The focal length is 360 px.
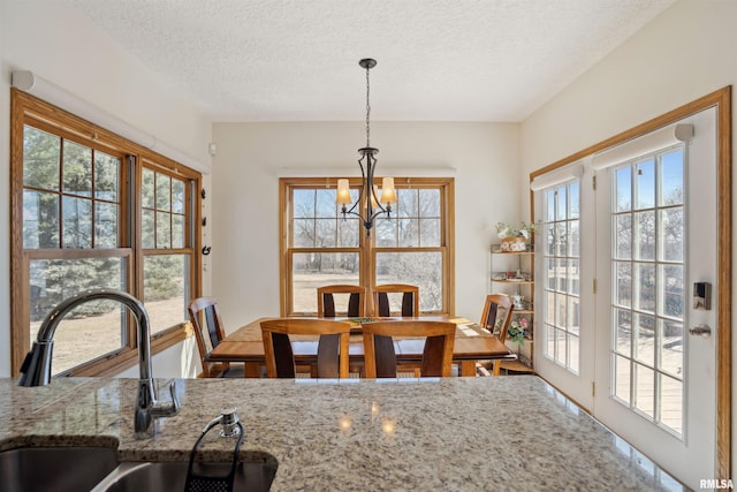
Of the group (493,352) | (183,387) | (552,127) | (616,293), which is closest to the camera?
(183,387)

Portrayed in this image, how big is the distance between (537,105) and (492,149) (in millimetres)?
587

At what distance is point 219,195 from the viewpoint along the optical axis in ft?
12.1

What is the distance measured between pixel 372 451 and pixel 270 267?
10.3 feet

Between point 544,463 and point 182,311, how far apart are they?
3337 millimetres

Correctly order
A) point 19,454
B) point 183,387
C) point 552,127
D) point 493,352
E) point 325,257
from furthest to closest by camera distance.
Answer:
point 325,257 > point 552,127 > point 493,352 > point 183,387 > point 19,454

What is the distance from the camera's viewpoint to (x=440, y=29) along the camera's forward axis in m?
2.13

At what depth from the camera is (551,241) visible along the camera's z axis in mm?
3258

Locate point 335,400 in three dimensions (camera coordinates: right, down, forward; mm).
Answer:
(-93, 438, 1023)

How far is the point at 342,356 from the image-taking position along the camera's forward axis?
1715mm

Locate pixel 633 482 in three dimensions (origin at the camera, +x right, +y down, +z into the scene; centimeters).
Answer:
(49, 43, 66)

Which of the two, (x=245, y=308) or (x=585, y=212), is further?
(x=245, y=308)

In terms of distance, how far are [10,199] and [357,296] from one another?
228 centimetres

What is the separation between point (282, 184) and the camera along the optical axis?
3.70 m

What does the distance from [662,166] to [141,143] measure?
10.7ft

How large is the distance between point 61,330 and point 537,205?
3.75 meters

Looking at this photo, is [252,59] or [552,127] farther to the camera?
[552,127]

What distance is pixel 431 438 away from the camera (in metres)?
0.81

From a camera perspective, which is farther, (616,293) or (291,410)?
(616,293)

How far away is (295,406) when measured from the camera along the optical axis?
988 mm

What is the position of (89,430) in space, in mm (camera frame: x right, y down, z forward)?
(-671, 443, 868)

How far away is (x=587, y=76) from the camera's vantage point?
8.72ft

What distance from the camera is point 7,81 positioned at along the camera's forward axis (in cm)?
162
